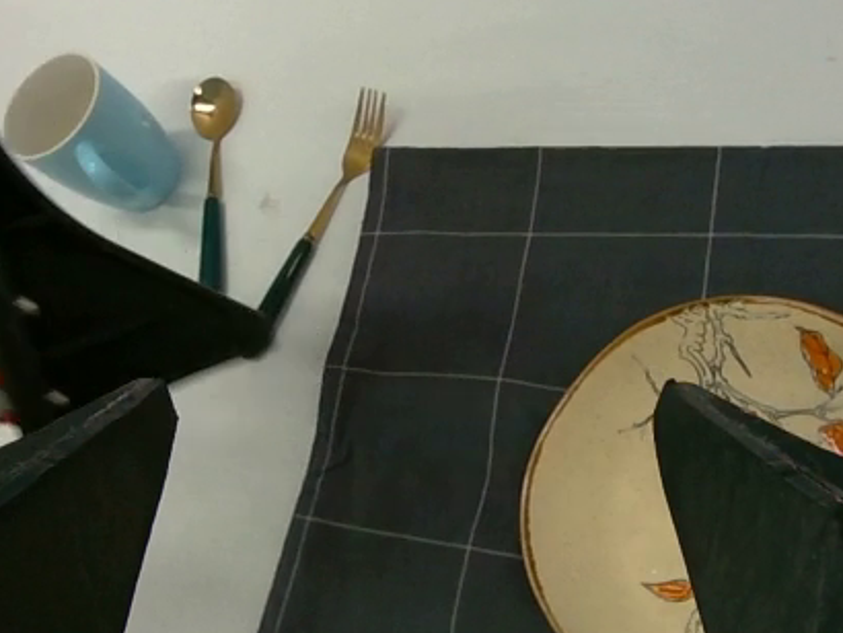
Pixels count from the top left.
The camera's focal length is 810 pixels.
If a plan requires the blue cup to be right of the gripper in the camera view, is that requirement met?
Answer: no
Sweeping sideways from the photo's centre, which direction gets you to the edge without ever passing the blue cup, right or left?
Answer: right
